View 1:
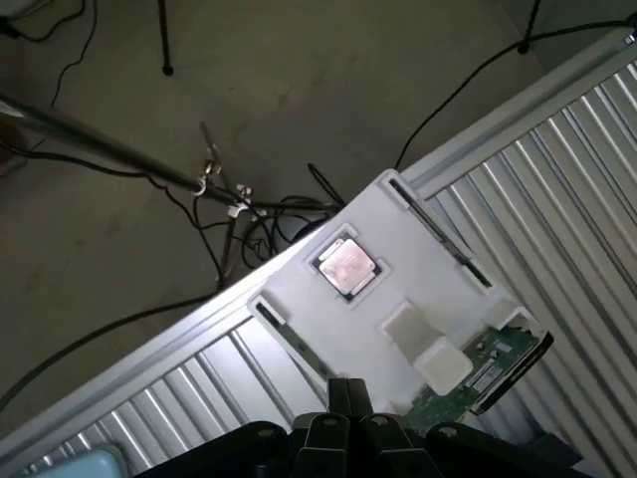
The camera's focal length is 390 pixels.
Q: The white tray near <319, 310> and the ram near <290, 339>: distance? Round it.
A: about 4 centimeters
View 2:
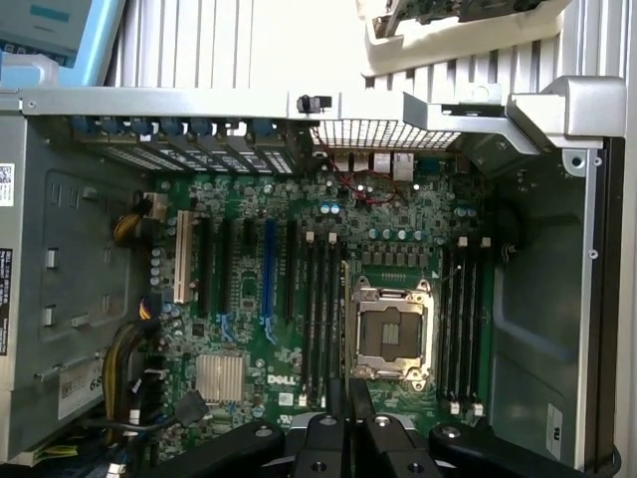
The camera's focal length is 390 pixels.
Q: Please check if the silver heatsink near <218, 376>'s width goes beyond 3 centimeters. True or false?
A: true
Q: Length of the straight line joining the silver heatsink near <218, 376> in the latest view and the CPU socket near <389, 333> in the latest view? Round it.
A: about 17 centimeters
